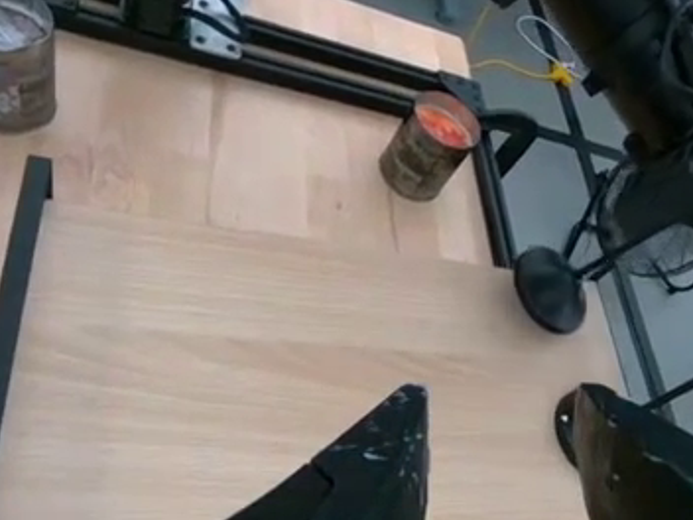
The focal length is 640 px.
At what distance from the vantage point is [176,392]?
1.150 feet

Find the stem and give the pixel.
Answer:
(601, 259)

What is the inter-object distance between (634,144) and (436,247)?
0.337 meters

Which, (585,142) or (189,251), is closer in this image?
(189,251)

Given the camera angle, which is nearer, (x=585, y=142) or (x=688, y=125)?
(x=688, y=125)

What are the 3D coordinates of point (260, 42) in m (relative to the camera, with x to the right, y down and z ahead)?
(-0.088, -0.232, 0.720)

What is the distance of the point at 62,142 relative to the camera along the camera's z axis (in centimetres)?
58.4

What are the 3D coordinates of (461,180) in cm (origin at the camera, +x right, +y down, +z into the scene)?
(13.5, -9.2, 73.8)

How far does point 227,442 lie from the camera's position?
1.129 ft

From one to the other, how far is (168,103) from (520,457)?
464 millimetres

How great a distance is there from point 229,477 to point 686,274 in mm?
2140

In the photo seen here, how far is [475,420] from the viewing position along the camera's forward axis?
40.2 cm

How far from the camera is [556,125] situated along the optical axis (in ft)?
7.773

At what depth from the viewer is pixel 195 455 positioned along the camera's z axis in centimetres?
33.5

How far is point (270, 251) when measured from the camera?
42.0 cm

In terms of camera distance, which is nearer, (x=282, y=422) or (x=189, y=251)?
(x=282, y=422)

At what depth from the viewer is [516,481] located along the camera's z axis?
0.389 meters

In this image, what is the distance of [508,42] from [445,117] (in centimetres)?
210.3
